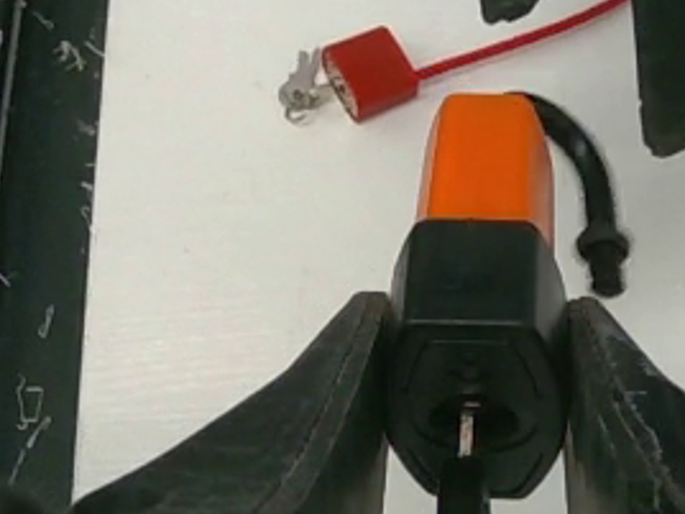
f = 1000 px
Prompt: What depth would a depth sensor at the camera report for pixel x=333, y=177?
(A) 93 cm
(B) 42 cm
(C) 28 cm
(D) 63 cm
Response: B

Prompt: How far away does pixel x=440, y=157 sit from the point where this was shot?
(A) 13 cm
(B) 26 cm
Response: A

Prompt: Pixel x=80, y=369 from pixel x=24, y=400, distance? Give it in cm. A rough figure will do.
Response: 3 cm

